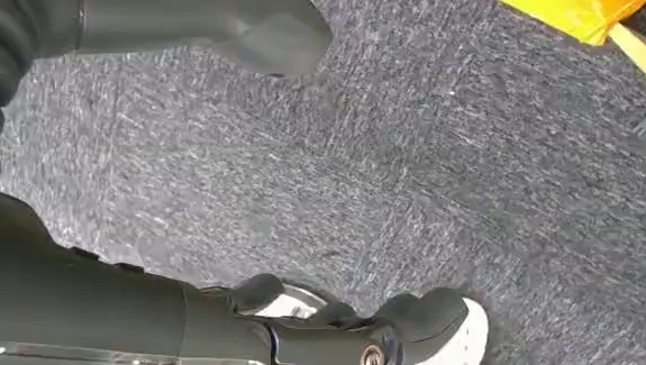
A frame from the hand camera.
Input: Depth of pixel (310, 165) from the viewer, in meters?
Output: The camera is 0.720 meters from pixel (310, 165).
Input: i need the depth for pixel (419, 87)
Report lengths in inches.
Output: Close to 24.1 inches.
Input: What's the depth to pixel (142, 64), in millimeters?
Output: Around 738 millimeters.
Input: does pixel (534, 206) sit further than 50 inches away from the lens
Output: no
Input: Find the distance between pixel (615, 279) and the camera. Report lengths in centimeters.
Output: About 63.4 centimeters.
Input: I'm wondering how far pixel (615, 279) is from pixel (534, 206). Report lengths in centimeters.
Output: I get 14.9 centimeters.
